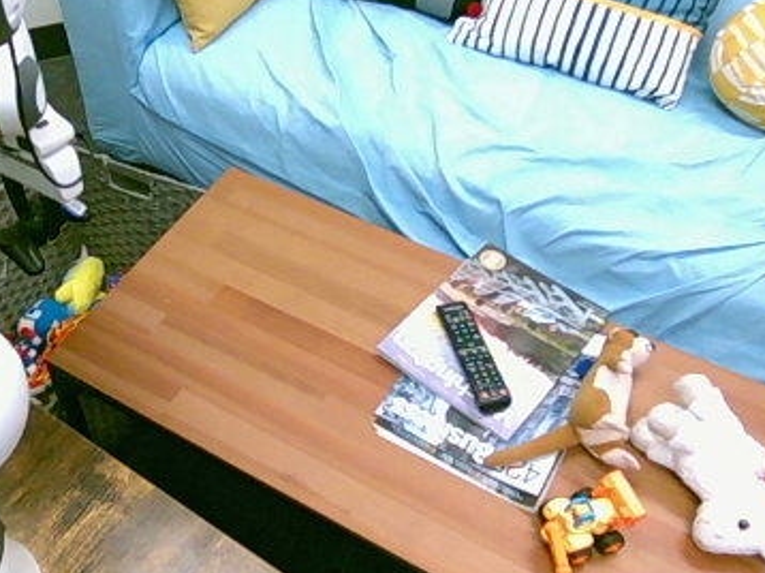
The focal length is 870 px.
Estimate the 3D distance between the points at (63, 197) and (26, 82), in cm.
20.0
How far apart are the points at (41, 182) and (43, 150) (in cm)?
7.6
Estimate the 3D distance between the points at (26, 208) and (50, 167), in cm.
18.2
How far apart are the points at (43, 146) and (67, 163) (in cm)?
4.5
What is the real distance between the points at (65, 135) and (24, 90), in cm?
13.5
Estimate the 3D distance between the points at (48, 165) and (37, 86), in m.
0.137
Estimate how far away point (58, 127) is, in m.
1.181
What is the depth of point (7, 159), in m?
1.239
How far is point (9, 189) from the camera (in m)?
1.298
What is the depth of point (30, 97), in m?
1.055
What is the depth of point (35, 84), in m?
1.063
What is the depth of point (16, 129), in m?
1.068
